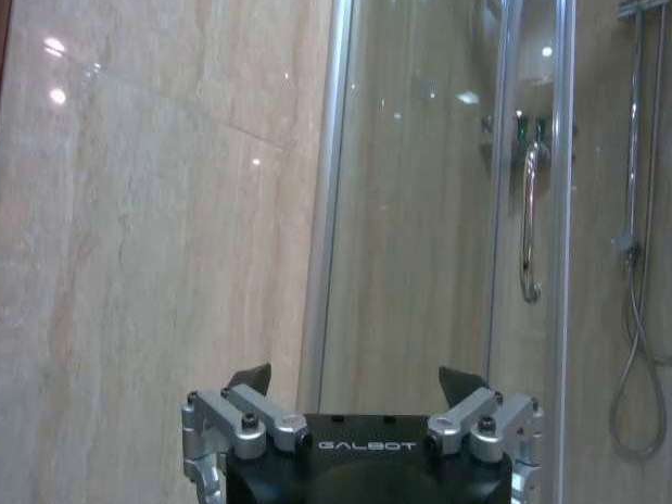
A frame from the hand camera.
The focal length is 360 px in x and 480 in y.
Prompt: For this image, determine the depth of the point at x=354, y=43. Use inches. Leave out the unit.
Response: 29

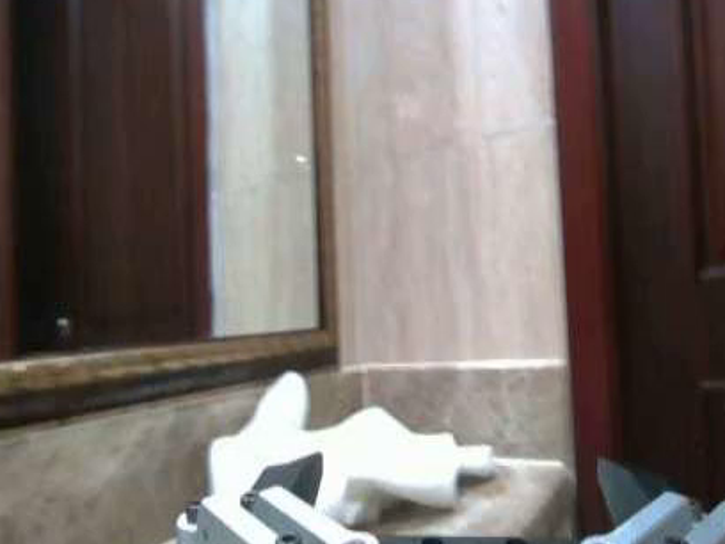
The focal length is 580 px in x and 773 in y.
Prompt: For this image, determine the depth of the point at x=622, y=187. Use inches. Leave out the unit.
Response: 36

